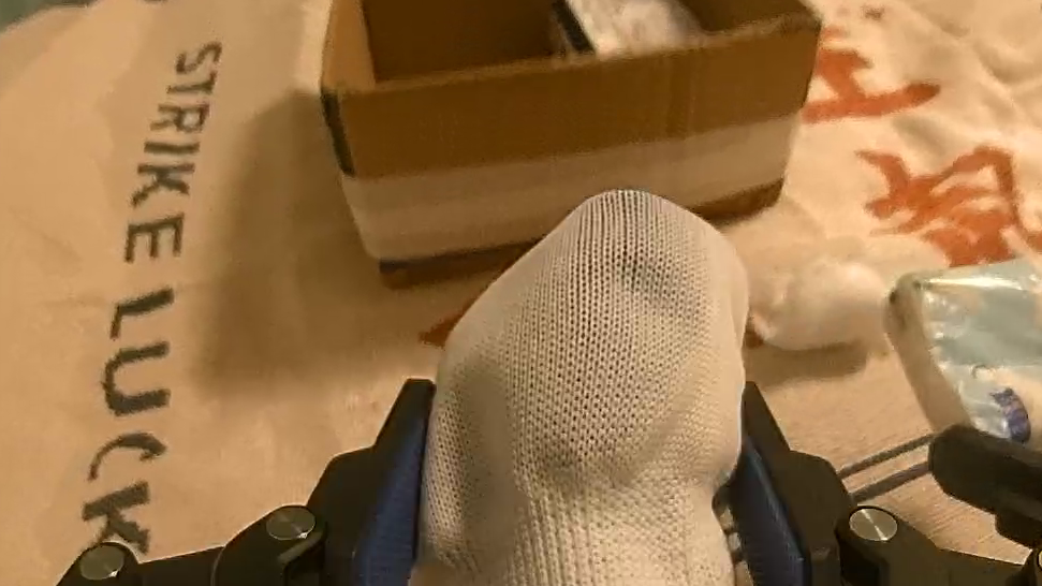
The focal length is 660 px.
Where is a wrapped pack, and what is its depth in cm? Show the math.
Pixel: (626, 12)
Endpoints: (552, 24), (688, 10)
Apparent size = sqrt((688 - 552)**2 + (24 - 10)**2) = 137 px
Physical size ~ 8.2 cm
Distance from the camera = focal length * physical size / apparent size = 660 * 8.2 / 137 = 39.5 cm
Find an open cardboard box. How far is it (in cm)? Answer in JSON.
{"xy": [562, 108], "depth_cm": 25.6}
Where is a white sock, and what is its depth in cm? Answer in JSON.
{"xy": [593, 474], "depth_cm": 8.2}
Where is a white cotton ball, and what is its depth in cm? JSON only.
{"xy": [818, 297], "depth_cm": 23.4}
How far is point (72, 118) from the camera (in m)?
0.37
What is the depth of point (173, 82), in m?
0.43
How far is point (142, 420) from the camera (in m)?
0.26
